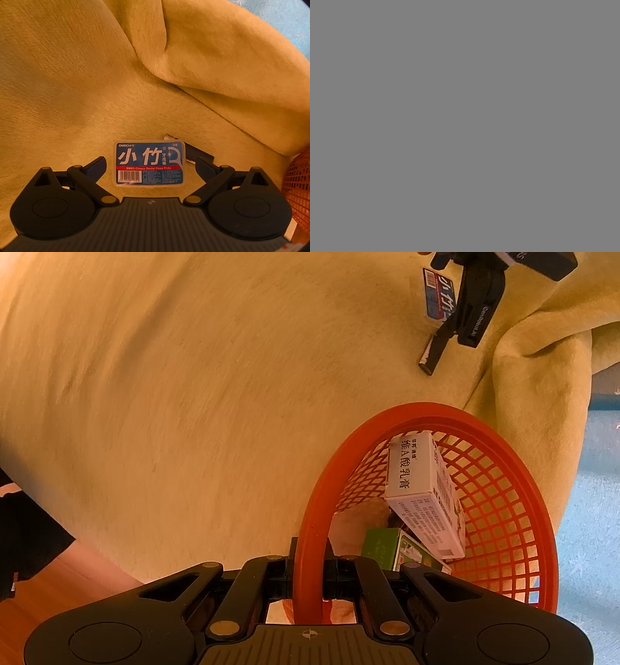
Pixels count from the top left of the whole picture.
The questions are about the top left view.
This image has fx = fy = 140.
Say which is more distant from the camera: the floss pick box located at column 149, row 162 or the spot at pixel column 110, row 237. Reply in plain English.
Looks like the floss pick box located at column 149, row 162.
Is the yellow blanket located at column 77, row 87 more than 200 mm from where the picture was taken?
nope
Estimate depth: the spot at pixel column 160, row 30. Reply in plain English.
162 mm, roughly.
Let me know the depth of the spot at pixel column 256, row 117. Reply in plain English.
200 mm or so.
